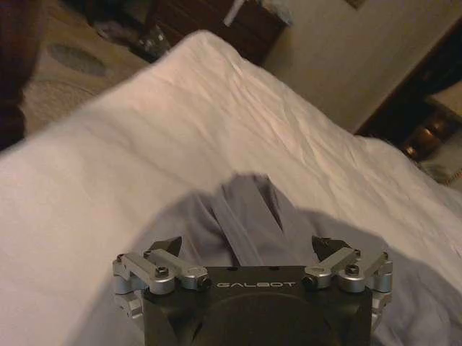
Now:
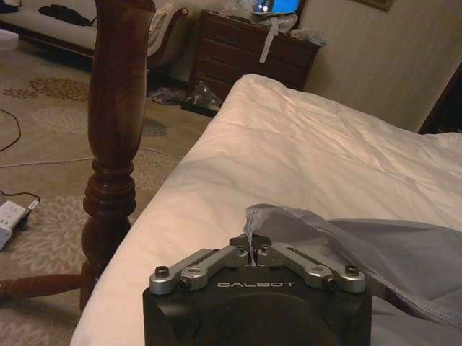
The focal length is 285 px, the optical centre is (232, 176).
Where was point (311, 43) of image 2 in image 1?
[279, 19]
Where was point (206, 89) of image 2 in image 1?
[161, 37]
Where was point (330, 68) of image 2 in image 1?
[292, 50]
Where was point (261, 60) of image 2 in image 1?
[225, 22]
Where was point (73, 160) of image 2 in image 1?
out of view
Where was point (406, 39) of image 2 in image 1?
[366, 42]
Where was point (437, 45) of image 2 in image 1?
[389, 55]
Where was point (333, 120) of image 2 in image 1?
[274, 102]
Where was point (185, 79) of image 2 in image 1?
[141, 20]
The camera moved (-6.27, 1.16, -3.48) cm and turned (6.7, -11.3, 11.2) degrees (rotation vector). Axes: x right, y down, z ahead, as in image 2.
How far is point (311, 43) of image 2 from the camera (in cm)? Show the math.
Same point in image 1: (279, 19)
Lens distortion: small
Corrected for the turn = (279, 19) rotated by (-6.7, 11.3, -11.2) degrees = (306, 43)
Shift in x = 306 - 311 = -5 px, too small to triangulate
Estimated depth ≈ 272.1 cm
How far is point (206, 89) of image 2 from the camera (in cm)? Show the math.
Same point in image 1: (161, 37)
Lens distortion: small
Corrected for the turn = (161, 37) rotated by (-6.7, 11.3, -11.2) degrees = (200, 90)
Shift in x = 200 - 206 = -6 px, too small to triangulate
Estimated depth ≈ 298.0 cm
